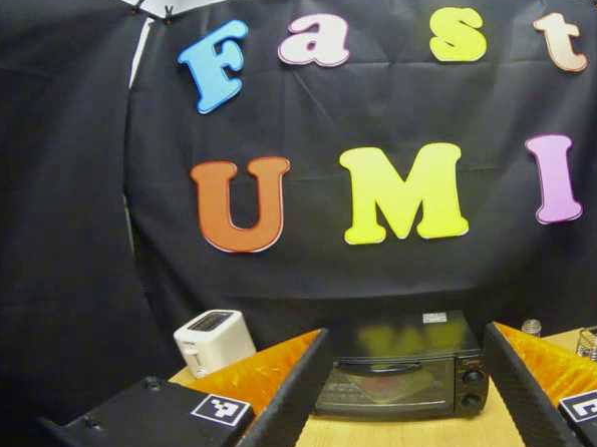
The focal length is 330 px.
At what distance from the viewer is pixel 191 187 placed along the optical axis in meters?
0.93

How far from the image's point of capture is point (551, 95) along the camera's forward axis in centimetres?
64.4

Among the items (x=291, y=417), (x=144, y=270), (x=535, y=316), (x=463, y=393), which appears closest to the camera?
(x=291, y=417)

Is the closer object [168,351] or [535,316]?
[535,316]

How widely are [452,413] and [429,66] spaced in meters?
0.95

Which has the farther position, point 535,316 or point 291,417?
point 535,316

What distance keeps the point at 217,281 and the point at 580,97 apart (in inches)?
49.22

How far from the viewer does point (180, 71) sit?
933 mm

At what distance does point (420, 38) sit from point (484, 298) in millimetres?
870

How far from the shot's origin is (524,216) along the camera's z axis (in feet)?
2.29

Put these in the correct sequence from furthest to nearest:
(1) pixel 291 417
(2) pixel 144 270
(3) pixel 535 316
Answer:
(2) pixel 144 270, (3) pixel 535 316, (1) pixel 291 417

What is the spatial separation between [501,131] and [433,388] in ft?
2.42

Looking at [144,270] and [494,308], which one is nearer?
[494,308]

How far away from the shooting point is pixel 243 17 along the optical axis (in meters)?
0.87

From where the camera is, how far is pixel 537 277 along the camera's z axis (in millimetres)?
692

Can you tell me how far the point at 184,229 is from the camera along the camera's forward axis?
922 millimetres

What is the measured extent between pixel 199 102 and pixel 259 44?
272 millimetres

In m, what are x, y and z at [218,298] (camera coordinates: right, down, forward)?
(-0.249, 0.246, 0.913)

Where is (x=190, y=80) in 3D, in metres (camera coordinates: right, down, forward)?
(-0.398, -0.500, 0.928)

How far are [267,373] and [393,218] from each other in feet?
2.41

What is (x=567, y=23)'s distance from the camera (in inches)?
22.36

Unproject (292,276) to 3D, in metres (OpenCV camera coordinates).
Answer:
(-0.021, 0.159, 0.859)

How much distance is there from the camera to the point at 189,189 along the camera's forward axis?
36.74 inches
